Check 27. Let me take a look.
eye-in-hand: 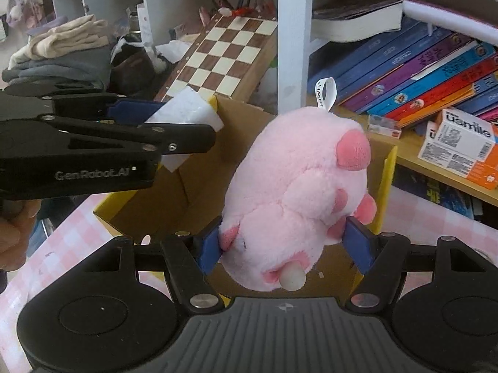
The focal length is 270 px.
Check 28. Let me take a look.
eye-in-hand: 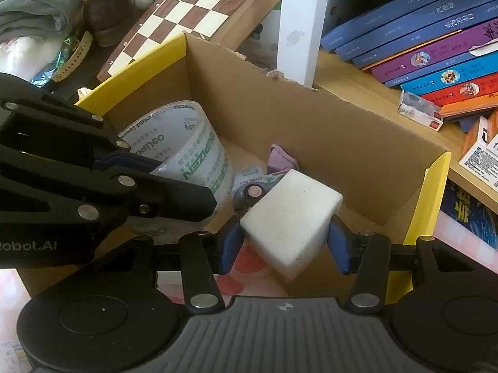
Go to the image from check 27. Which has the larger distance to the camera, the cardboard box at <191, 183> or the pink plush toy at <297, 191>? The cardboard box.
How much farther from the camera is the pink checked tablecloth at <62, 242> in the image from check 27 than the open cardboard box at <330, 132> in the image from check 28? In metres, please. 0.090 meters.
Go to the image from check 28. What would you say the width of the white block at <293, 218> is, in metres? 0.051 meters.
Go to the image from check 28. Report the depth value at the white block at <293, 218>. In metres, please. 0.136 meters.
